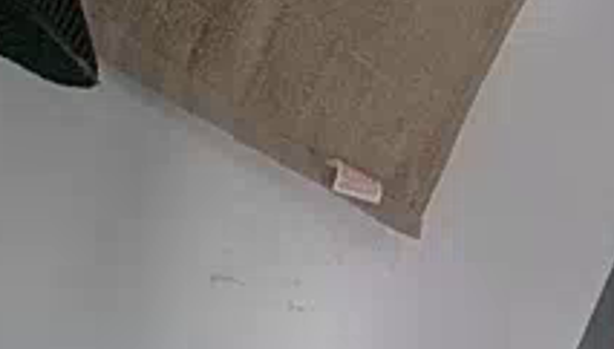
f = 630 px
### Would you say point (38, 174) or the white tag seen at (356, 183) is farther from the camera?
white tag seen at (356, 183)

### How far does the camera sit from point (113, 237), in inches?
11.1

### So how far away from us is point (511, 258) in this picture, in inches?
16.4

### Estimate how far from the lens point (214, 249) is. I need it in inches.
12.1

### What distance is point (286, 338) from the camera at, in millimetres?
335

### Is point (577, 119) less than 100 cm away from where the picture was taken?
yes

